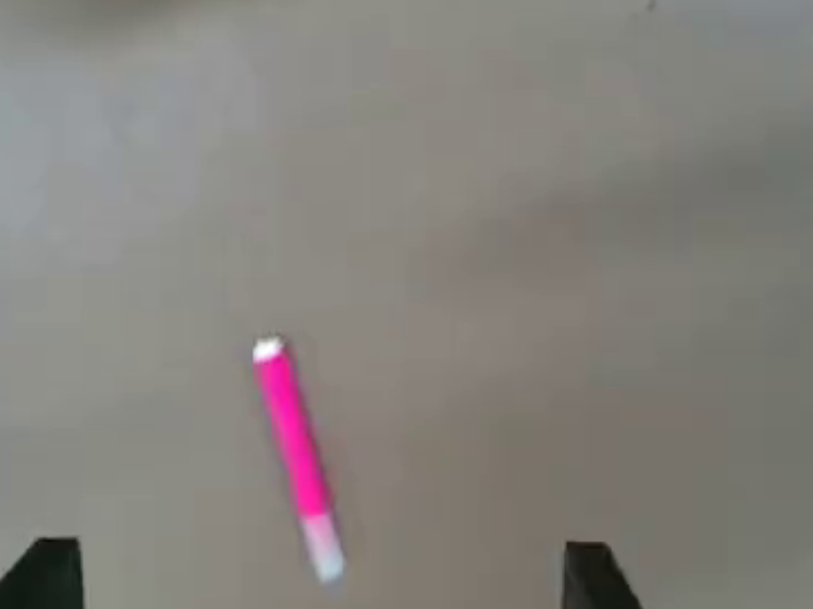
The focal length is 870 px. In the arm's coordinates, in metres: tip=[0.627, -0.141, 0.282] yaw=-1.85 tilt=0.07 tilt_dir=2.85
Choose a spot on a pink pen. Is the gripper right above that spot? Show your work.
Pink pen: pixel (298, 455)
Going straight down, the gripper lands at: (367, 269)
Error right in the picture ≈ -0.036 m
Error up in the picture ≈ -0.096 m
Picture right, in the arm's axes = (cos(yaw), sin(yaw)) = (cos(-1.85), sin(-1.85)) = (-0.276, -0.961)
Picture up, in the arm's axes = (-sin(yaw), cos(yaw)) = (0.961, -0.276)
Move = error right × picture right + error up × picture up = -0.036 × (-0.276, -0.961) + (-0.096) × (0.961, -0.276) = (-0.082, 0.061) m
Target = tip + move = (0.627, -0.141) + (-0.082, 0.061) = (0.545, -0.080) m
Length of the move = √((-0.082)² + 0.061²) = 0.102 m
Lined up (within 0.02 m)? 0.102 ≥ 0.02, so no
